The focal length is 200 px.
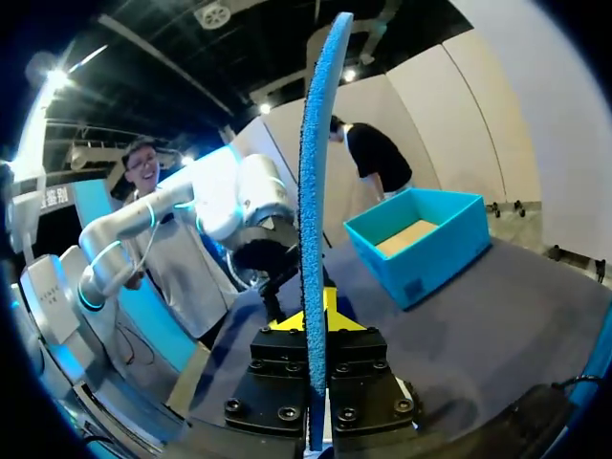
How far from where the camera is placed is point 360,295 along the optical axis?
0.526 m

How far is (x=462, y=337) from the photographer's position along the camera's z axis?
252mm

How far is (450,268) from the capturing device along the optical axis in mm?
383

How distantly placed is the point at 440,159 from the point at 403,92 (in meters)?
0.851

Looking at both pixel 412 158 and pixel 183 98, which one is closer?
pixel 412 158

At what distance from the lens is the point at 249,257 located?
0.881ft

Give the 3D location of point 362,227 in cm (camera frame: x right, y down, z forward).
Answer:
(15.6, -2.9, 71.7)

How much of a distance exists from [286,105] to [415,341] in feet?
6.691

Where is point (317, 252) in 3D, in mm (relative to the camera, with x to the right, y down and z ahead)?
(-1, 6, 65)

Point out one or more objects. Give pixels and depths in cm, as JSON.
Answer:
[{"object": "insole", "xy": [315, 191], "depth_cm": 6.1}]

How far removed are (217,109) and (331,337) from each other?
549.3 centimetres

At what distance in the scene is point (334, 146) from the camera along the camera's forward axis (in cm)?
182.3

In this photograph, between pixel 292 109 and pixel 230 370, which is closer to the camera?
pixel 230 370

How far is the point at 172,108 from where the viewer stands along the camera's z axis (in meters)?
2.884

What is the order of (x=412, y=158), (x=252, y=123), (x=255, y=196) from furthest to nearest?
(x=412, y=158)
(x=252, y=123)
(x=255, y=196)

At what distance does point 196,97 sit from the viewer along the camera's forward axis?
9.971ft

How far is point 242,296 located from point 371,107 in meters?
2.077

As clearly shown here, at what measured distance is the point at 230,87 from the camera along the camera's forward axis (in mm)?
3347
